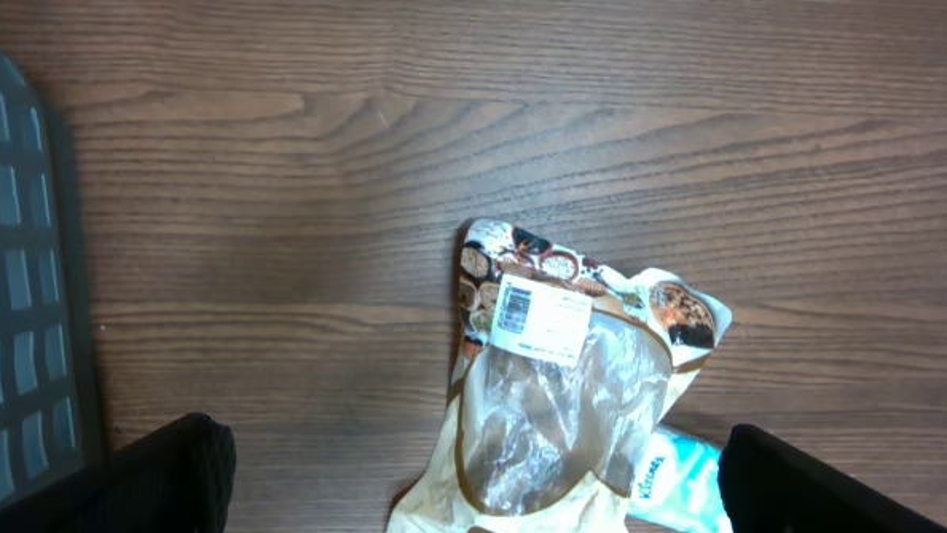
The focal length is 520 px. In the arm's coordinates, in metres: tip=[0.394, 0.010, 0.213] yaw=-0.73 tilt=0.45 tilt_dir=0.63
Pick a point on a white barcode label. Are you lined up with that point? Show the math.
White barcode label: at (542, 311)
Where the gripper would land: (435, 314)
Gap right in the image ≈ 0.056 m
Gap up in the image ≈ 0.007 m
Image right, in the arm's axes = (cos(yaw), sin(yaw)) = (cos(-0.73), sin(-0.73)) = (0.745, -0.667)
Image up, in the arm's axes = (-sin(yaw), cos(yaw)) = (0.667, 0.745)
Move = gap right × image right + gap up × image up = 0.056 × (0.745, -0.667) + 0.007 × (0.667, 0.745) = (0.046, -0.032) m
Goal = tip + move = (0.394, 0.010) + (0.046, -0.032) = (0.440, -0.022) m
Length of the move = √(0.046² + (-0.032)²) = 0.056 m
Lined up (within 0.02 m)? 0.056 ≥ 0.02, so no
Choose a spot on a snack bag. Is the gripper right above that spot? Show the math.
Snack bag: at (589, 343)
Where the gripper would land: (435, 314)
Gap right in the image ≈ 0.080 m
Gap up in the image ≈ -0.009 m
Image right, in the arm's axes = (cos(yaw), sin(yaw)) = (cos(-0.73), sin(-0.73)) = (0.745, -0.667)
Image up, in the arm's axes = (-sin(yaw), cos(yaw)) = (0.667, 0.745)
Move = gap right × image right + gap up × image up = 0.080 × (0.745, -0.667) + (-0.009) × (0.667, 0.745) = (0.054, -0.060) m
Goal = tip + move = (0.394, 0.010) + (0.054, -0.060) = (0.448, -0.050) m
Length of the move = √(0.054² + (-0.060)²) = 0.081 m
Lined up (within 0.02 m)? 0.081 ≥ 0.02, so no
